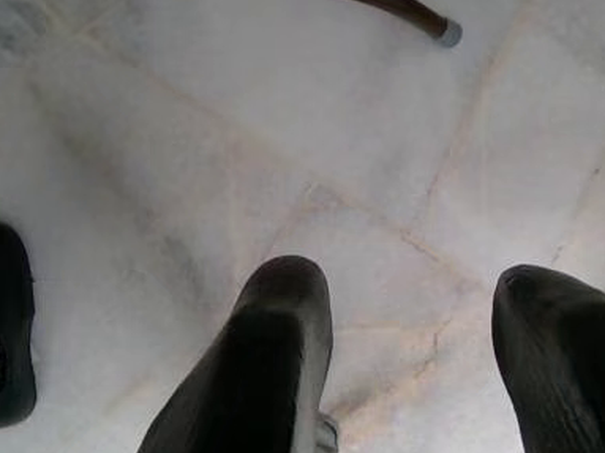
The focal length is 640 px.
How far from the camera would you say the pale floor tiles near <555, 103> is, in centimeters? 64.2 cm
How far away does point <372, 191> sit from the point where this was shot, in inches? 25.3 in
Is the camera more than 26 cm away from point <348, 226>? Yes
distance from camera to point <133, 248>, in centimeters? 64.5 cm
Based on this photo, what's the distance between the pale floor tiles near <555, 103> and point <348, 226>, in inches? 9.8 in
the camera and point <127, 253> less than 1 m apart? Yes
